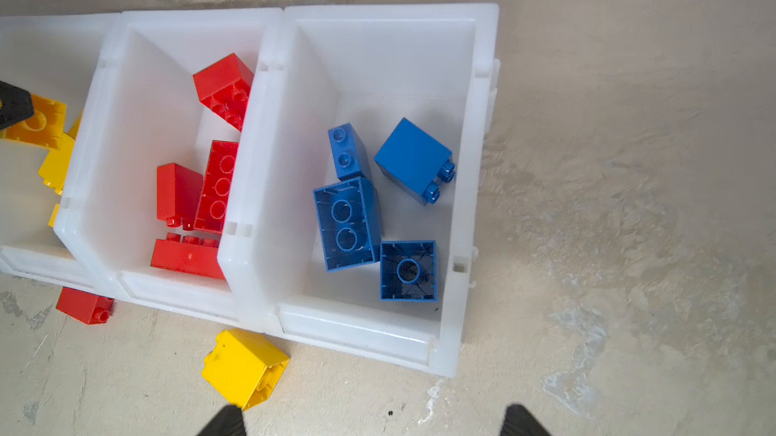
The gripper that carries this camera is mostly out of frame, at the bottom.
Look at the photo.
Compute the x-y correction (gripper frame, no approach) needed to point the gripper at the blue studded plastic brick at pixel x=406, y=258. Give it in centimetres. 1.8 cm to the right, then 2.4 cm down
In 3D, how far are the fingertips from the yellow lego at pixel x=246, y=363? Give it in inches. 6.5 in
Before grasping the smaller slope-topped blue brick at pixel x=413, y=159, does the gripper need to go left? nope
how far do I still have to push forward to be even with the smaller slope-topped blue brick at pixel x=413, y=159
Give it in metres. 0.159 m
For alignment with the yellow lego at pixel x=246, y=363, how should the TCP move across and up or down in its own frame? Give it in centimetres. 8.3 cm to the left, then 9.2 cm down
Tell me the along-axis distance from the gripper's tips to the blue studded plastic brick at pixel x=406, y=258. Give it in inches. 4.7 in
